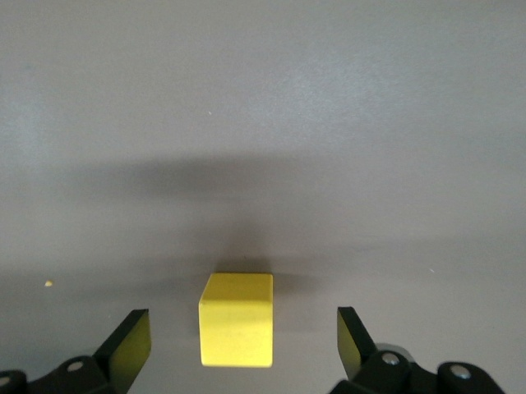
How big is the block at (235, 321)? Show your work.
Actual size ≈ 6.6 cm
Edge pixels: (235, 272), (235, 367)
Apparent size = 367 - 272 = 95 px
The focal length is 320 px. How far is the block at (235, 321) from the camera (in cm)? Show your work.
Depth = focal length · actual size / apparent size = 320 · 6.6 / 95 = 22.2 cm
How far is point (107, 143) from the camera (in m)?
0.236
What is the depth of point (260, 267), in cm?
25.2
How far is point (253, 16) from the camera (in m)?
0.215
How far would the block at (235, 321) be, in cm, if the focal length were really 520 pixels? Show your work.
Depth = focal length · actual size / apparent size = 520 · 6.6 / 95 = 36.1 cm
